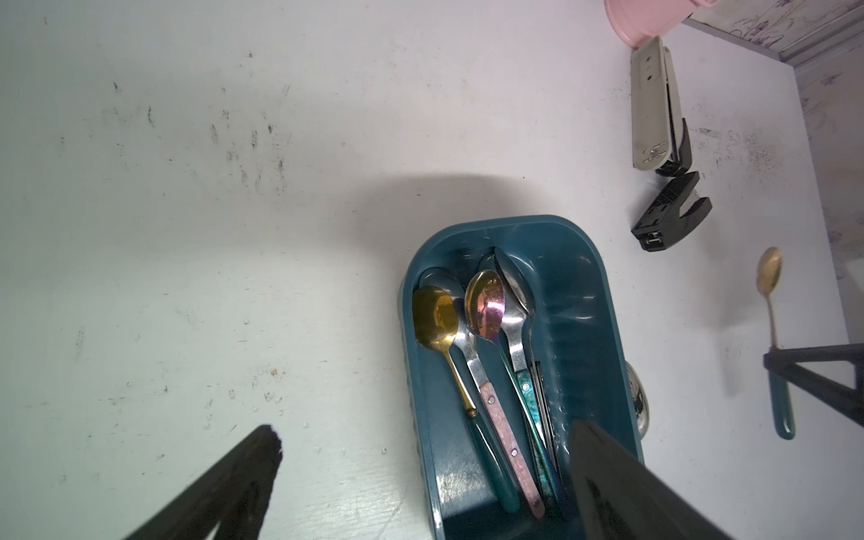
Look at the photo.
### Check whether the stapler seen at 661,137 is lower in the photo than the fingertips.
No

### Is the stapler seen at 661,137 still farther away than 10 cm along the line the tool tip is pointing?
Yes

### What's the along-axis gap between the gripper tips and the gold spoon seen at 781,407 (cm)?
About 15.2 cm

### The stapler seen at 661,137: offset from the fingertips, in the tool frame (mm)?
Right 264 mm / up 55 mm / forward 303 mm

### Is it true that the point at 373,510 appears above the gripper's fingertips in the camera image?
No

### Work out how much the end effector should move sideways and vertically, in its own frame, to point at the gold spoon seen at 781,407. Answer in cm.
Right 36.1 cm / down 17.2 cm

